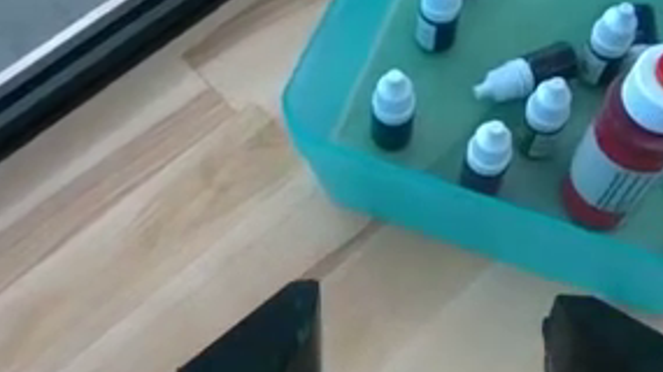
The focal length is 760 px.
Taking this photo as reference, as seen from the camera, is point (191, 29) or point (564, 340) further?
point (191, 29)

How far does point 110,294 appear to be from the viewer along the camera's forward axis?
321mm

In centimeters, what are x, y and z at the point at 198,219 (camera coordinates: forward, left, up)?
(33.4, 5.7, -1.5)

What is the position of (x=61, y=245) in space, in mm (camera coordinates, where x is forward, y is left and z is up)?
(332, 116, -26)

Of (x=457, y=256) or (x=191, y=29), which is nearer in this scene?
(x=457, y=256)

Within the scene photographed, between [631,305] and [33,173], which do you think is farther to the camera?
[33,173]

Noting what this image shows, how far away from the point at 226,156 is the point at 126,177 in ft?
0.15

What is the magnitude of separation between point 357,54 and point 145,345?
0.515 ft

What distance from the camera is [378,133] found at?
332mm

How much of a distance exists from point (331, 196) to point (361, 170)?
5.0cm

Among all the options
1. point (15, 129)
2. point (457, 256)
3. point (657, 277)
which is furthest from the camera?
point (15, 129)

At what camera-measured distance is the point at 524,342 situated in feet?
0.99

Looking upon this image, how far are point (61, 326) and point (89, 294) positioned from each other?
1.7cm

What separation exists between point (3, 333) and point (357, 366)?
146 mm

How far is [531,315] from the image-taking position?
308 mm

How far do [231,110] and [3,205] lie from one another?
10.9 cm

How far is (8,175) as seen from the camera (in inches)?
13.68

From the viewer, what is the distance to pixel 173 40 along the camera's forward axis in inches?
14.74

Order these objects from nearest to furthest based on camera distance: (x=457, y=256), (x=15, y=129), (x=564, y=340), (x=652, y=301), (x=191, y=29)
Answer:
(x=564, y=340) → (x=652, y=301) → (x=457, y=256) → (x=15, y=129) → (x=191, y=29)

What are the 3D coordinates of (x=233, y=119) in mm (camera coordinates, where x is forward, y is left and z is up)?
(354, 45, 31)

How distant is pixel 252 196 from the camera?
33.7 centimetres

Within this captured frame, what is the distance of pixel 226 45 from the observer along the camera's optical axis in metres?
0.37

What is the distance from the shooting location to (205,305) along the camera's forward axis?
31.7cm
